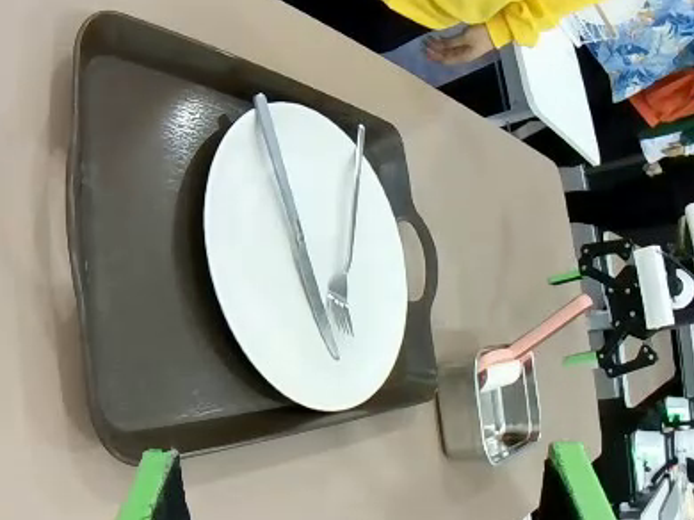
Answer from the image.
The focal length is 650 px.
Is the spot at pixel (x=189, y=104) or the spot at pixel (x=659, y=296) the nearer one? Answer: The spot at pixel (x=189, y=104) is closest.
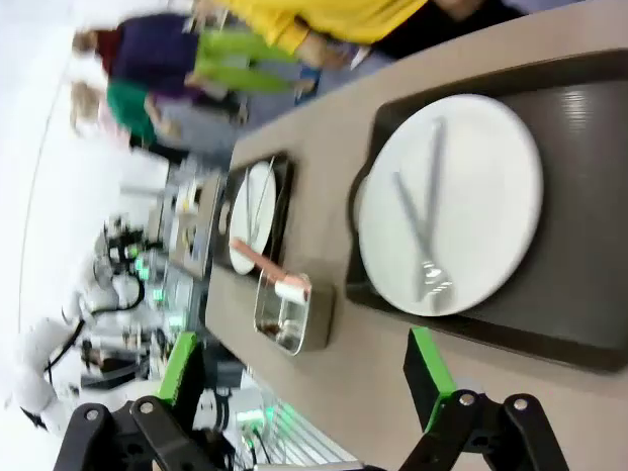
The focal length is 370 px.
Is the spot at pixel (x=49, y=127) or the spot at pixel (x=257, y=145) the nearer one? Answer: The spot at pixel (x=257, y=145) is closest.
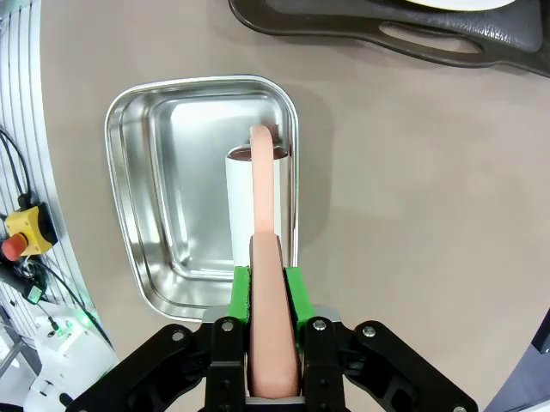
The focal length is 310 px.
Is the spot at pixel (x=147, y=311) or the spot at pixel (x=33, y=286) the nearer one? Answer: The spot at pixel (x=147, y=311) is closest.
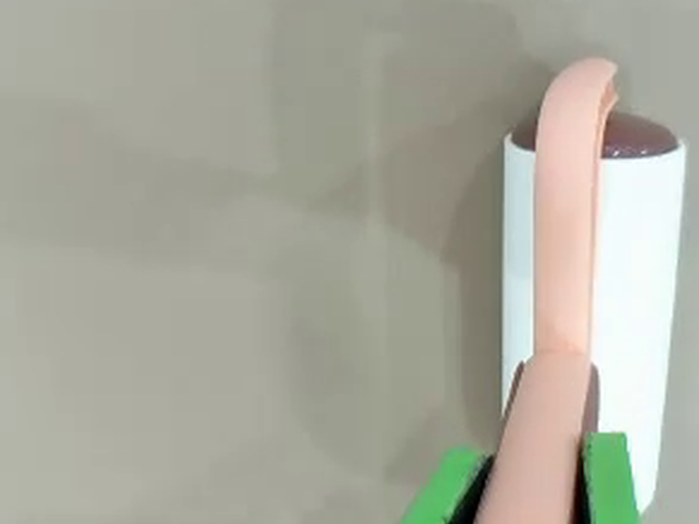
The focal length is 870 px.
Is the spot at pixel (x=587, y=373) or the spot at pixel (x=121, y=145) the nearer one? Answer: The spot at pixel (x=587, y=373) is closest.
